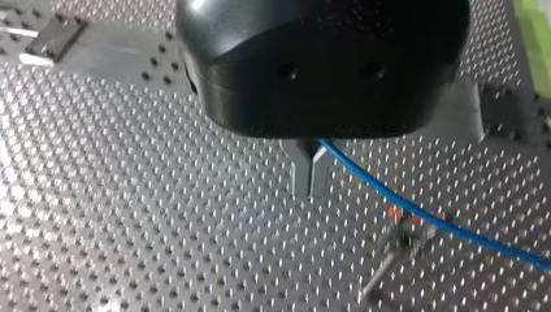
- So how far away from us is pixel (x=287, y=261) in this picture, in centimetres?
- 39.6 cm
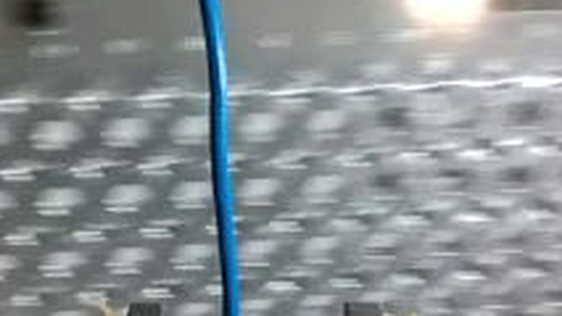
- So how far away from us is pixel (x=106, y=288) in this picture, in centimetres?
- 24.1 cm
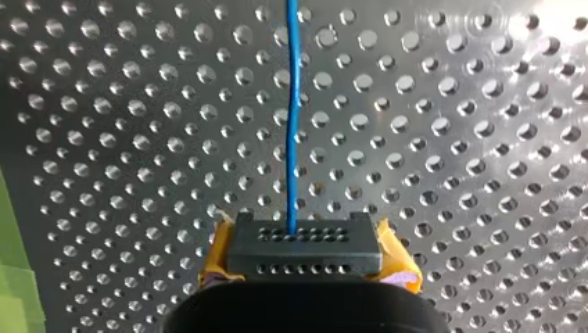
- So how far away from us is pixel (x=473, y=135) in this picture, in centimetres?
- 20.8 cm
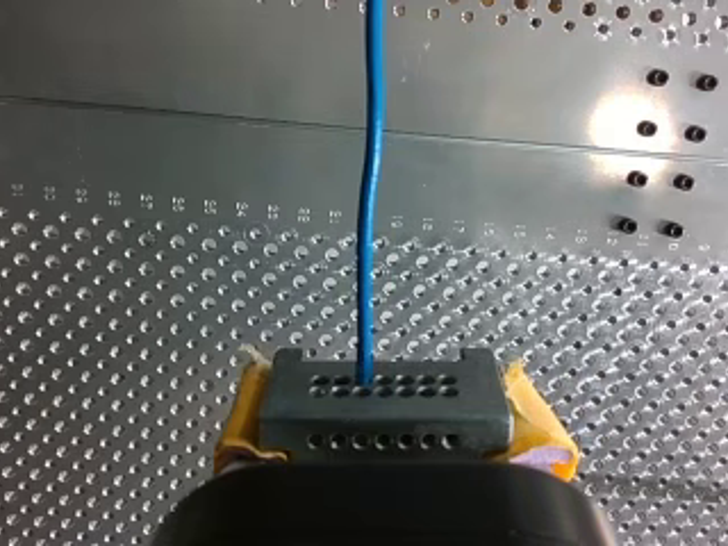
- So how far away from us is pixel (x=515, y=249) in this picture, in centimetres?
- 44.5 cm
